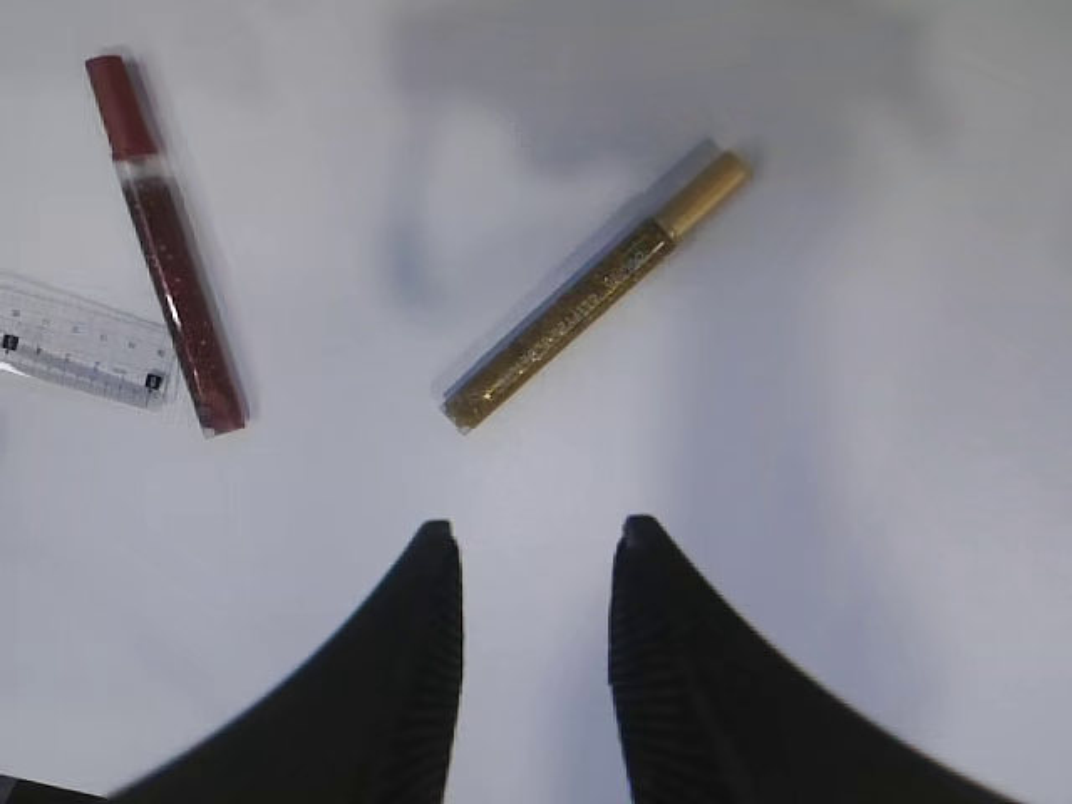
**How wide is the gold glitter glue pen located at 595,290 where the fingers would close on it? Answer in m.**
The real width of the gold glitter glue pen located at 595,290 is roughly 0.014 metres.

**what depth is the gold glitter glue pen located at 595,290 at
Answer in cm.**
From the viewpoint of this photo, the gold glitter glue pen located at 595,290 is 27.6 centimetres away.

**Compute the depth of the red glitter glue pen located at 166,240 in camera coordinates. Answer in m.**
Measured from the camera, the red glitter glue pen located at 166,240 is 0.283 metres away.

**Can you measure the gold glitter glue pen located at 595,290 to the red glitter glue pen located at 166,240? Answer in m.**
The real-world distance between the gold glitter glue pen located at 595,290 and the red glitter glue pen located at 166,240 is approximately 0.147 metres.

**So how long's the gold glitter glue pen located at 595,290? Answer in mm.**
At full length, the gold glitter glue pen located at 595,290 measures close to 131 millimetres.

